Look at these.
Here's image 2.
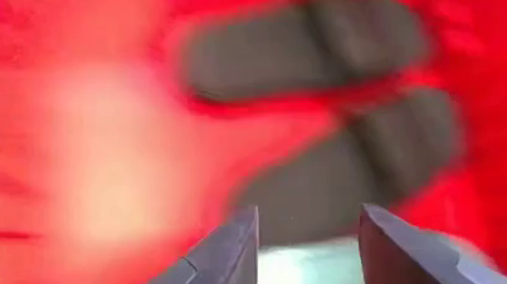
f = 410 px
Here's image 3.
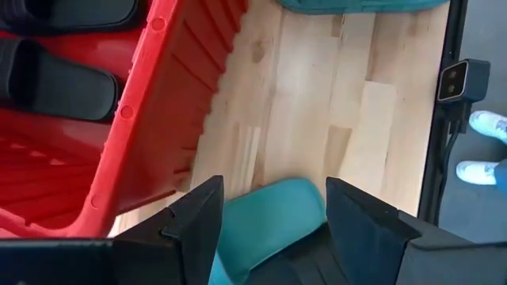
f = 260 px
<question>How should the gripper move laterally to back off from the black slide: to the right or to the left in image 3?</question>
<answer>right</answer>
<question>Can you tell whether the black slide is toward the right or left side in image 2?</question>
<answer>right</answer>
